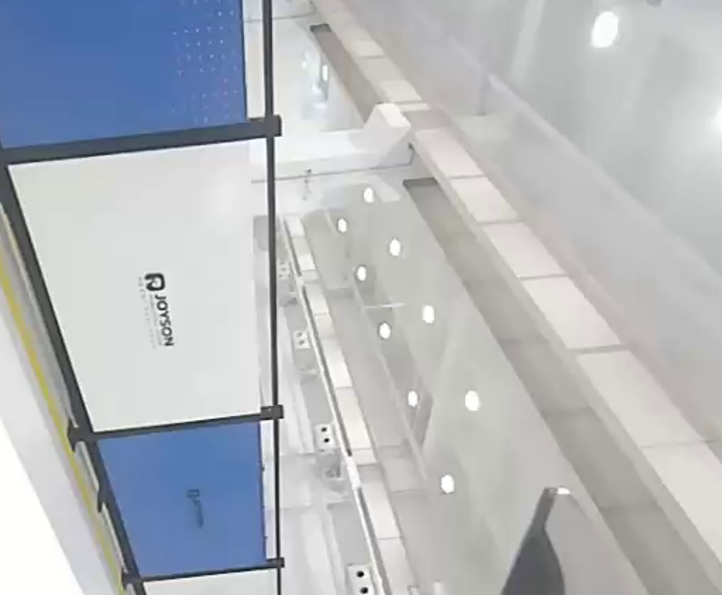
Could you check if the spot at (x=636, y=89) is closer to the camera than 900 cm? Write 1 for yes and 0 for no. 1
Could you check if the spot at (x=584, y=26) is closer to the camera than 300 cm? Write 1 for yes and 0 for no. 0
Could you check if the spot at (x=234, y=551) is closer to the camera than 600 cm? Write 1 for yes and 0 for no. 1
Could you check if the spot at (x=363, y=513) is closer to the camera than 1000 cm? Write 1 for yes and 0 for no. 1
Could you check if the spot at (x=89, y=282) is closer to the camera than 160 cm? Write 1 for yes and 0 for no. 0
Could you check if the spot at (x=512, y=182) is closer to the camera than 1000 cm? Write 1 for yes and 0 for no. 1
